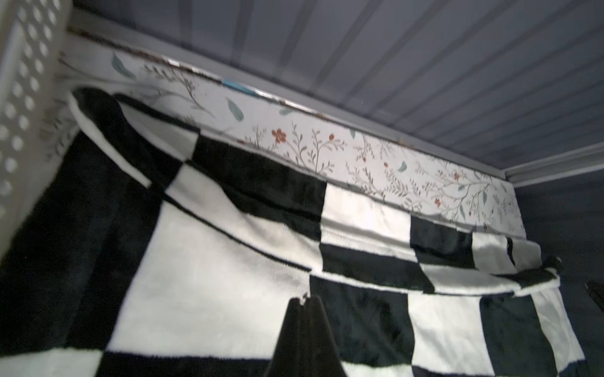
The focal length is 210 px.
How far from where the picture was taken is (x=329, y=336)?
0.071 meters

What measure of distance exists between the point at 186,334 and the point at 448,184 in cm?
44.1

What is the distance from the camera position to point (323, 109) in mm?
327

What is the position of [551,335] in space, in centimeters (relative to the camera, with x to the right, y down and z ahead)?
(44.8, 24.7, 37.7)

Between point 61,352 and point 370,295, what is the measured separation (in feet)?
0.877

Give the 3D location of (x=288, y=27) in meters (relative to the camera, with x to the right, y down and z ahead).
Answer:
(-0.014, -0.165, 0.232)

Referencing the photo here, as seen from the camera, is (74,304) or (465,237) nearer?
(74,304)

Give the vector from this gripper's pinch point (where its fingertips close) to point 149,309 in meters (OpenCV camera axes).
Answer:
(-0.118, 0.038, 0.069)

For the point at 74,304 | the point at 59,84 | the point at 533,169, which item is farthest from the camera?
the point at 533,169

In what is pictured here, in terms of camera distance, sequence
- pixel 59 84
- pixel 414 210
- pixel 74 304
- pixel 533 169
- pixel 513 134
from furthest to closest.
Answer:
pixel 533 169, pixel 513 134, pixel 414 210, pixel 59 84, pixel 74 304

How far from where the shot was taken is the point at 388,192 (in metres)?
0.320

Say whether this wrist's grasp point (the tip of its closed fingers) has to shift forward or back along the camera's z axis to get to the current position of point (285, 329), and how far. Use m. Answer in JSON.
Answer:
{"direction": "back", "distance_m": 0.022}

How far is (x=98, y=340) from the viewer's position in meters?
0.147

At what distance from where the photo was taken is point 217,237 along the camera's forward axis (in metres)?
0.199

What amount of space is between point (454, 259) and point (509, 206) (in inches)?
10.54

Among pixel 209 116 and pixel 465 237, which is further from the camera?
pixel 465 237

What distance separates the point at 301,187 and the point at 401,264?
0.537 ft

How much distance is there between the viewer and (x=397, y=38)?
9.43 inches

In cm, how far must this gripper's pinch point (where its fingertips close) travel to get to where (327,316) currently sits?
14.8

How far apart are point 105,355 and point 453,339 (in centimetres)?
38.1

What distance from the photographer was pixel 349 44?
248 millimetres

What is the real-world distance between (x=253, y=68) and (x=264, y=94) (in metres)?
0.033

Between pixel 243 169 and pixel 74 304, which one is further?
pixel 243 169

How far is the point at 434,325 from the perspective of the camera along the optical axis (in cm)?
28.1

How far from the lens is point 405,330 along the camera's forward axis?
10.10 inches

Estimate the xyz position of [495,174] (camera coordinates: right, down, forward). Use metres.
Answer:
(0.477, -0.031, 0.519)

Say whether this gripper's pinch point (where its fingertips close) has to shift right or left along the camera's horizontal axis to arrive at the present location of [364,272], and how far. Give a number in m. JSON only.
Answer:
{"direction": "right", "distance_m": 0.075}
